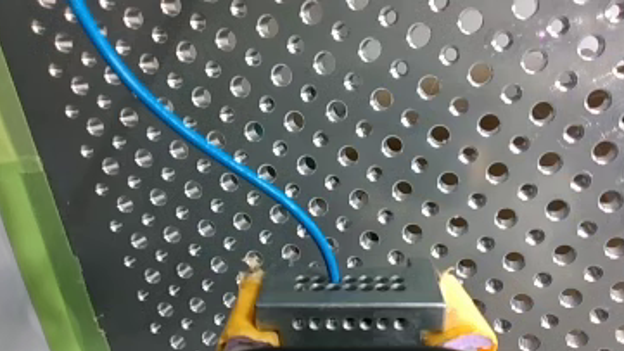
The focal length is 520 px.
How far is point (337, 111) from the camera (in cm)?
22.5
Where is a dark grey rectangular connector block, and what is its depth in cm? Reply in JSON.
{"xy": [375, 310], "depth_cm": 10.9}
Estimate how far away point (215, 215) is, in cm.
25.4
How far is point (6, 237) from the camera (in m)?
0.295
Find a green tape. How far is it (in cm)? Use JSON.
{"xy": [4, 146], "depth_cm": 27.2}
